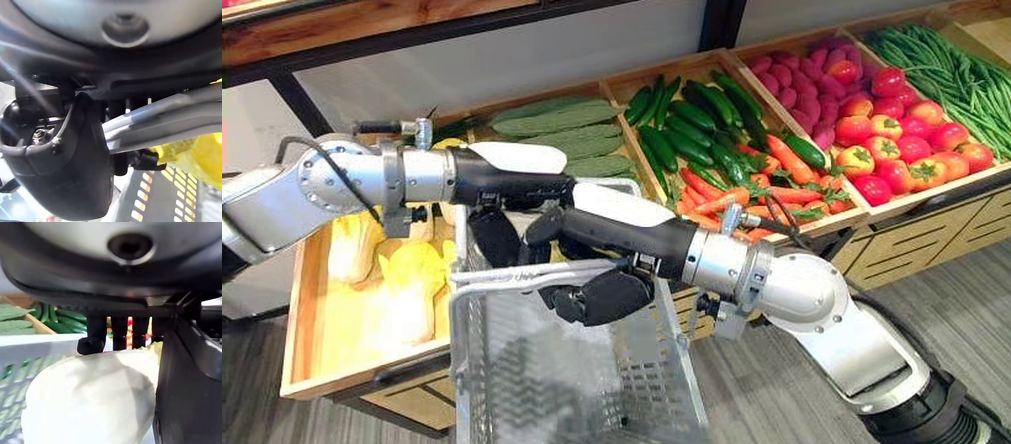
Prompt: Could you check if the pale vegetable located at column 92, row 402 is closer to the camera than 2 inches? True or false?
Response: False

Prompt: depth of the spot at pixel column 78, row 318
Round it.
Response: ~29 inches

Prompt: How far away from the viewer does the spot at pixel column 57, row 369 sit? Round it.
Response: ~4 inches

Prompt: the depth at the spot at pixel column 70, row 398? Round it.
Response: ~3 inches

Prompt: which one closer to camera, the spot at pixel column 64, row 367 or the spot at pixel column 33, row 276?
Response: The spot at pixel column 33, row 276

Prompt: Distance from the spot at pixel column 64, row 367 to the spot at pixel column 70, row 398? Round it.
Response: ~1 inch

